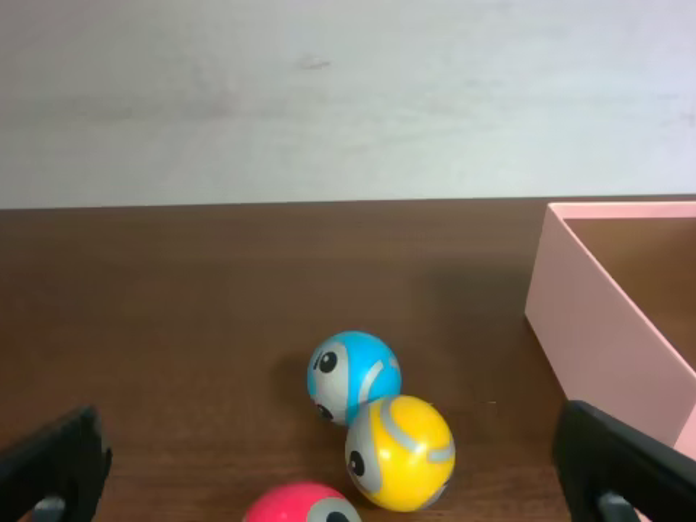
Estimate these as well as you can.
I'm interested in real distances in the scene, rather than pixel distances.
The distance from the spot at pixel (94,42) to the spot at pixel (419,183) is 42.4 centimetres.
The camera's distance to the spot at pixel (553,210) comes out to 34.6 centimetres.
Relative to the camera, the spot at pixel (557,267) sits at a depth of 33.7 centimetres.
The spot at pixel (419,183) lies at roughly 62.0 centimetres from the camera.
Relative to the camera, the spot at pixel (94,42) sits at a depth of 53.2 centimetres.
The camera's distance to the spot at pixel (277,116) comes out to 57.5 centimetres.
